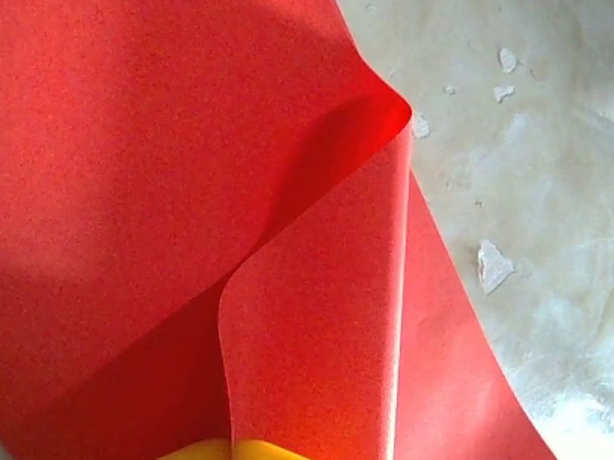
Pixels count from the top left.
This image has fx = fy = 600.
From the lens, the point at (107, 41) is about 8.8 cm away.
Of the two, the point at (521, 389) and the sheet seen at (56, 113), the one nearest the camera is the sheet seen at (56, 113).
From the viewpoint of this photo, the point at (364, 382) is 11.3 cm away.
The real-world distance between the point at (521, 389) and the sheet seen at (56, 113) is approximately 13.6 cm.
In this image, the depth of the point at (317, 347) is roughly 10.7 cm.
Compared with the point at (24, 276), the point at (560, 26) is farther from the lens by 12.0 cm.
